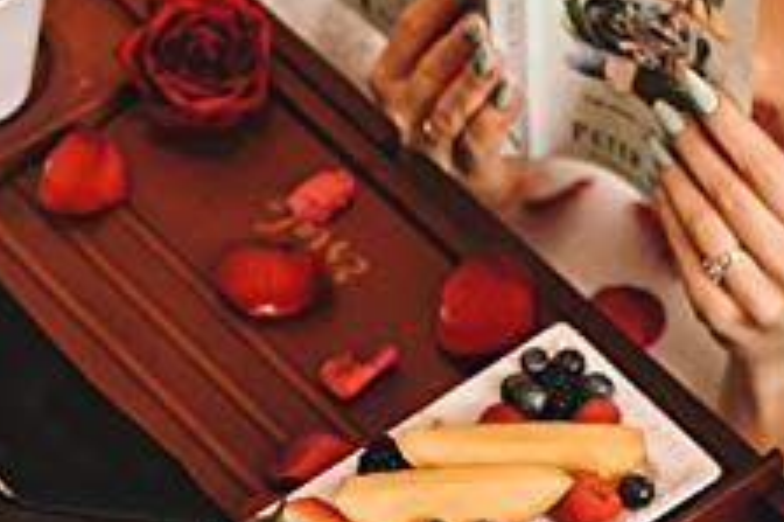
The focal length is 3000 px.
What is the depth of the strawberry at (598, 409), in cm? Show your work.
Edges: (568, 416), (622, 417)
Physical size ≈ 2.9 cm
Size in pixels = sqrt((622 - 568)^2 + (417 - 416)^2) = 54 px
Depth = focal length * physical size / size in pixels = 3000 * 2.9 / 54 = 161.1 cm
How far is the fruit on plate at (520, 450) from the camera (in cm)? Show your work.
Edges: (395, 444), (646, 451)
Physical size ≈ 13.0 cm
Size in pixels = sqrt((646 - 395)^2 + (451 - 444)^2) = 251 px
Depth = focal length * physical size / size in pixels = 3000 * 13.0 / 251 = 155.4 cm
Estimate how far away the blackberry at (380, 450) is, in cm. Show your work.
Edges: (357, 464), (409, 464)
Physical size ≈ 2.7 cm
Size in pixels = 409 - 357 = 52 px
Depth = focal length * physical size / size in pixels = 3000 * 2.7 / 52 = 155.8 cm
